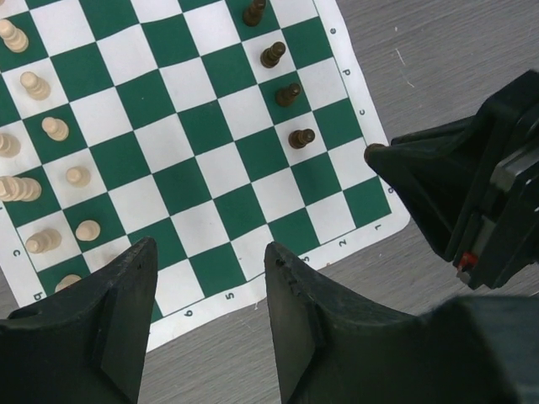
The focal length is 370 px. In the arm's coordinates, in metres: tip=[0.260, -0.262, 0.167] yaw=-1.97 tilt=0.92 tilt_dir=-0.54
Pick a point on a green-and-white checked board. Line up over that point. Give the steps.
Green-and-white checked board: at (204, 184)
Spot straight below the gripper: (177, 232)
Gap right in the image ~ 0.021 m
Gap up in the image ~ 0.038 m
Image right, in the arm's axes = (cos(yaw), sin(yaw)) = (cos(-1.97), sin(-1.97)) = (-0.389, -0.921)
Image up, in the arm's axes = (-sin(yaw), cos(yaw)) = (0.921, -0.389)
Move = gap right * image right + gap up * image up = 0.021 * (-0.389, -0.921) + 0.038 * (0.921, -0.389) = (0.027, -0.034) m
New position = tip + move = (0.260, -0.262) + (0.027, -0.034) = (0.287, -0.296) m
Length of the move = sqrt(0.027**2 + (-0.034)**2) = 0.043 m
Lined up already (within 0.02 m)? 0.043 >= 0.02, so no
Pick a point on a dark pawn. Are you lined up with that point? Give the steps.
Dark pawn: at (271, 55)
Spot straight below the gripper: (177, 232)
Gap right in the image ~ 0.071 m
Gap up in the image ~ 0.142 m
Image right, in the arm's axes = (cos(yaw), sin(yaw)) = (cos(-1.97), sin(-1.97)) = (-0.389, -0.921)
Image up, in the arm's axes = (-sin(yaw), cos(yaw)) = (0.921, -0.389)
Move = gap right * image right + gap up * image up = 0.071 * (-0.389, -0.921) + 0.142 * (0.921, -0.389) = (0.103, -0.121) m
New position = tip + move = (0.260, -0.262) + (0.103, -0.121) = (0.363, -0.383) m
Length of the move = sqrt(0.103**2 + (-0.121)**2) = 0.159 m
Lined up (within 0.02 m)? 0.159 >= 0.02, so no
